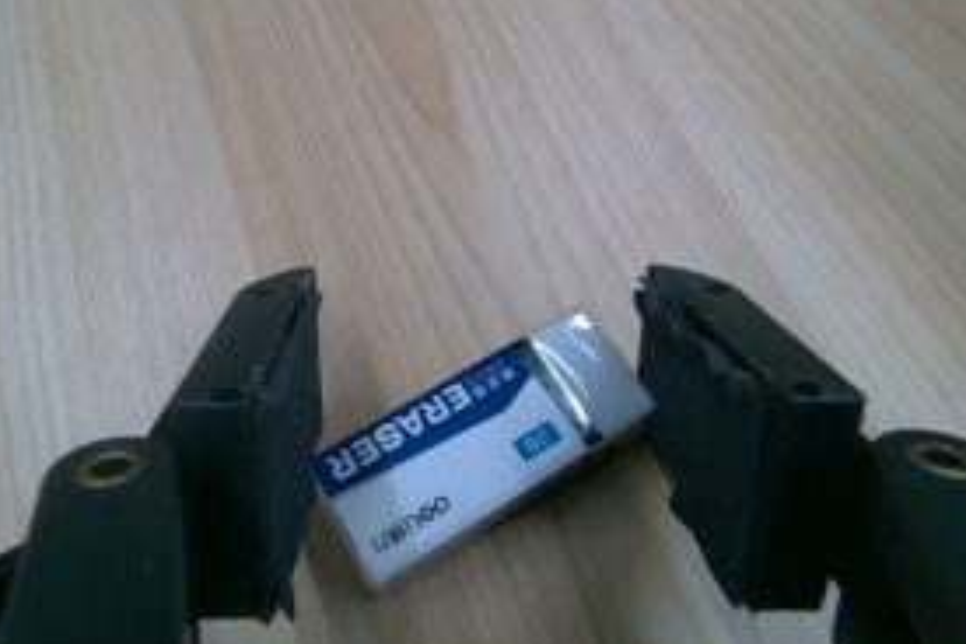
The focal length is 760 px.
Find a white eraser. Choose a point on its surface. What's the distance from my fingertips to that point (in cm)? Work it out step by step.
Where the fingertips would meet: pixel (478, 316), depth ≈ 11.2 cm
White eraser: pixel (474, 439), depth ≈ 9.6 cm
Forward = object depth - fingertip depth = 9.6 - 11.2 = -1.6 cm
Right of the fingertips ≈ -0.2 cm
Down from the fingertips ≈ 1.5 cm
Total distance = √(forward² + right² + down²) = √((-1.6)² + (-0.2)² + 1.5²) = 2.2 cm
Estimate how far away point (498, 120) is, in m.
0.14
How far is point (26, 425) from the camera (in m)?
0.11
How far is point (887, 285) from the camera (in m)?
0.12
